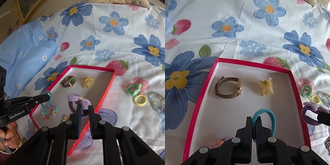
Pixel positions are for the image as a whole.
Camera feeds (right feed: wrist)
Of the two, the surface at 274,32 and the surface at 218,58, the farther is the surface at 274,32.
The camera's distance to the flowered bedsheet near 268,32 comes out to 486 mm.
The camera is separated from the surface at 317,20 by 470 mm.
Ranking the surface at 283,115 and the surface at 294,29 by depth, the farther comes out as the surface at 294,29.
